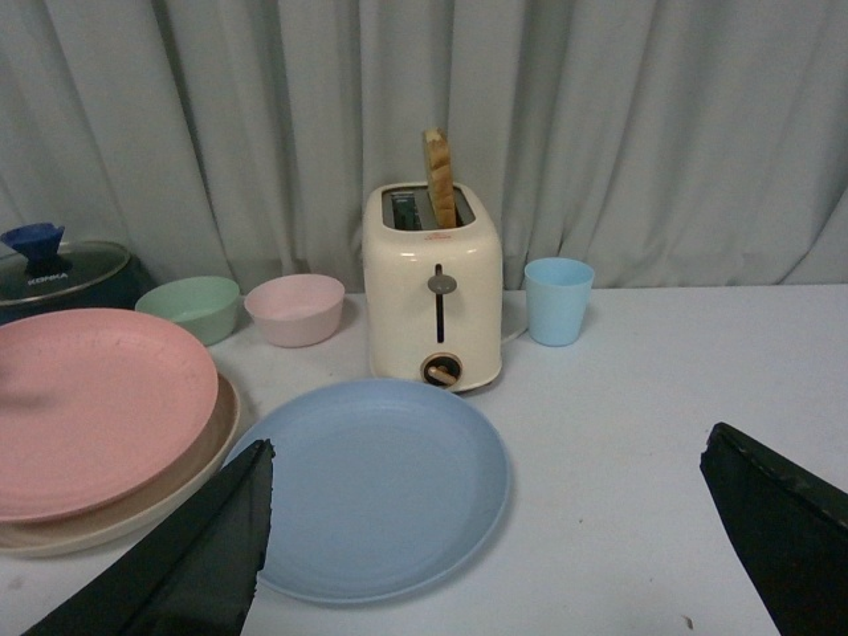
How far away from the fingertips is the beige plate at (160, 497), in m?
0.388 m

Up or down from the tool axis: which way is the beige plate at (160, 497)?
down

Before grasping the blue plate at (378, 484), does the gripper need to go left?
yes

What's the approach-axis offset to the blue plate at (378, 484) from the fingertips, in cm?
22.8 cm

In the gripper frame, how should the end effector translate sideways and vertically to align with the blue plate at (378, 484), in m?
0.046 m left, 0.255 m down

